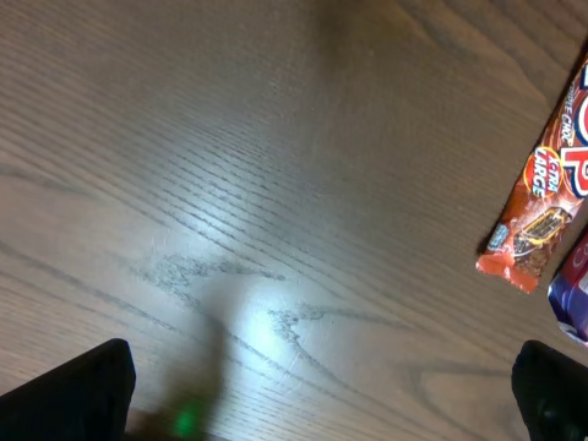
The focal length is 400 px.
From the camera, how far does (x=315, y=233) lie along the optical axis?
0.912 feet

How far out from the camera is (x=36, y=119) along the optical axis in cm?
25.9

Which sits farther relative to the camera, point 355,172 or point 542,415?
point 355,172

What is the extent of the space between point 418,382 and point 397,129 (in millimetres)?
207

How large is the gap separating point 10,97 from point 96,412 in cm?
24.4

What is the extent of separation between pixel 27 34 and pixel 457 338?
1.161 feet

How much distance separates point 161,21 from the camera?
9.35 inches

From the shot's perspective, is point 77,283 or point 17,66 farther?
point 77,283

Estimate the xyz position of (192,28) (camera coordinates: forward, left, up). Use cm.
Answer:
(23.8, 5.9, 11.3)

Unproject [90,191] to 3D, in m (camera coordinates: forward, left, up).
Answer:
(0.274, 0.135, 0.019)

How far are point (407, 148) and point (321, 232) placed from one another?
8.0 centimetres

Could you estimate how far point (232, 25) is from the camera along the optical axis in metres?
0.24

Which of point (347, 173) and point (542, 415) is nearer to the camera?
point (542, 415)

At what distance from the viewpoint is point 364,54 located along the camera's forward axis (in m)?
0.24

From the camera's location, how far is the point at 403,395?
32.4 cm

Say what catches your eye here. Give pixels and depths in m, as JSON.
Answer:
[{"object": "brown TOP bar", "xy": [573, 151], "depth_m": 0.237}]

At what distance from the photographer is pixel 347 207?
0.888 ft

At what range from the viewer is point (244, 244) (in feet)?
0.93
